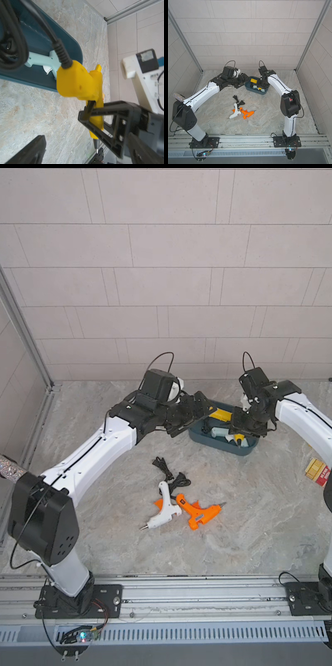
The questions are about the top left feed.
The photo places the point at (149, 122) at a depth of 0.111m.
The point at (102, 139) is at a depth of 0.139m.
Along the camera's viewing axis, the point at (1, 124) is 0.213m out.
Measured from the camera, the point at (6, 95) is 0.221m away.
